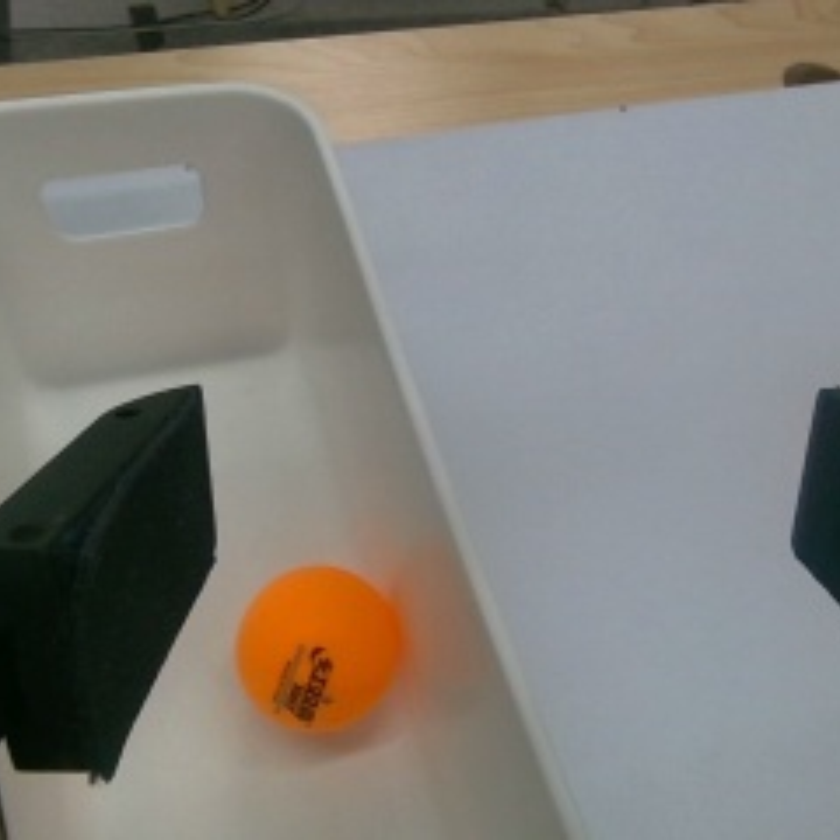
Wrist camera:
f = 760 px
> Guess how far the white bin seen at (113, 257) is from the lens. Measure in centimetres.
Roughly 21.4 centimetres.
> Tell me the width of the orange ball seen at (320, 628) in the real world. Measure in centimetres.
Roughly 3.7 centimetres.
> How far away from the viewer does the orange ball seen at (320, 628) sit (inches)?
Roughly 7.1 inches.
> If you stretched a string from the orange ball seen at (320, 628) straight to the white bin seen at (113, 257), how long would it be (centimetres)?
Roughly 11.9 centimetres.
